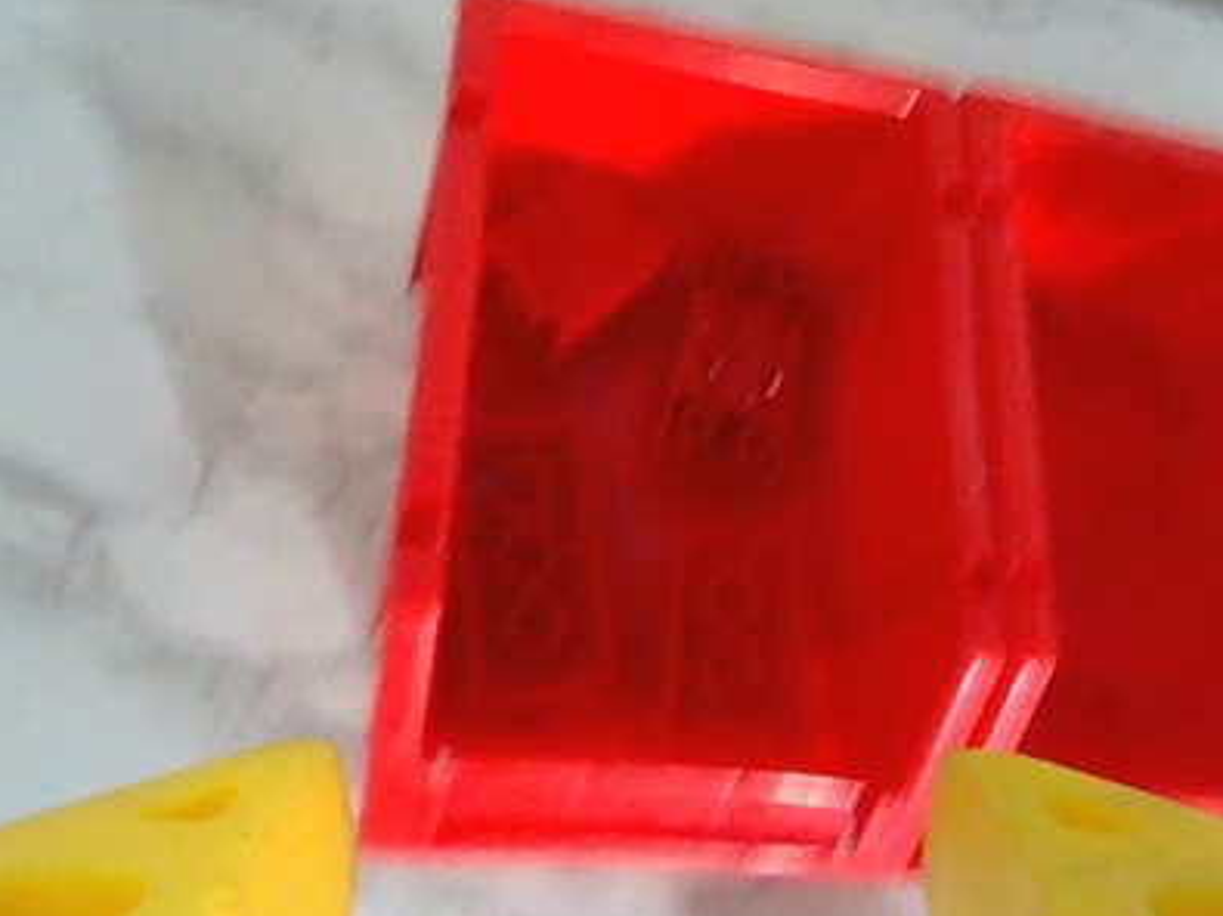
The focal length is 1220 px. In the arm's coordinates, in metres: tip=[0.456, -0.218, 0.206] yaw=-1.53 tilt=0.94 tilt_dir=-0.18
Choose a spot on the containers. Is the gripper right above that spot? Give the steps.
Containers: pixel (664, 809)
Going straight down, the gripper lands at: (385, 882)
Gap right in the image: about 0.052 m
Gap up in the image: about 0.015 m
Image right, in the arm's axes = (cos(yaw), sin(yaw)) = (cos(-1.53), sin(-1.53)) = (0.041, -0.999)
Image up, in the arm's axes = (-sin(yaw), cos(yaw)) = (0.999, 0.041)
Move = gap right * image right + gap up * image up = 0.052 * (0.041, -0.999) + 0.015 * (0.999, 0.041) = (0.017, -0.051) m
Goal = tip + move = (0.456, -0.218) + (0.017, -0.051) = (0.473, -0.269) m
Distance to move = sqrt(0.017^2 + (-0.051)^2) = 0.054 m
Lined up (within 0.02 m)? 0.054 >= 0.02, so no
